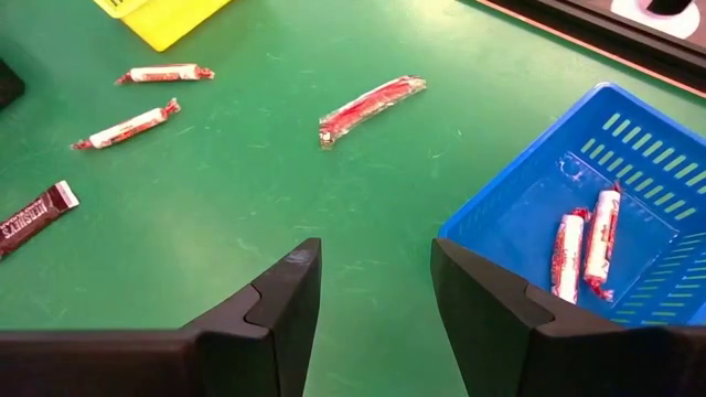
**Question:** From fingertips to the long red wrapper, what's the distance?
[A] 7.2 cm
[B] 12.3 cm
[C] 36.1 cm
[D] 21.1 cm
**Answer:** [D] 21.1 cm

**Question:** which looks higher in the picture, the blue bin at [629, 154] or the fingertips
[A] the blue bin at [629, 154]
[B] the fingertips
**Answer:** [A] the blue bin at [629, 154]

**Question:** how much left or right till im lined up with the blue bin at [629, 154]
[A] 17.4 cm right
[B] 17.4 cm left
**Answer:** [A] 17.4 cm right

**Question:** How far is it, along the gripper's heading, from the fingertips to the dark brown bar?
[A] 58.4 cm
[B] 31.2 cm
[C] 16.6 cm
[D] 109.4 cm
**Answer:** [C] 16.6 cm

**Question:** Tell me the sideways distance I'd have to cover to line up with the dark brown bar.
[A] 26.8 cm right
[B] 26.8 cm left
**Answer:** [B] 26.8 cm left

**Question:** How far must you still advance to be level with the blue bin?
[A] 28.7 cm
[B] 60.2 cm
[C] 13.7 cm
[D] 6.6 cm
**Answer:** [C] 13.7 cm

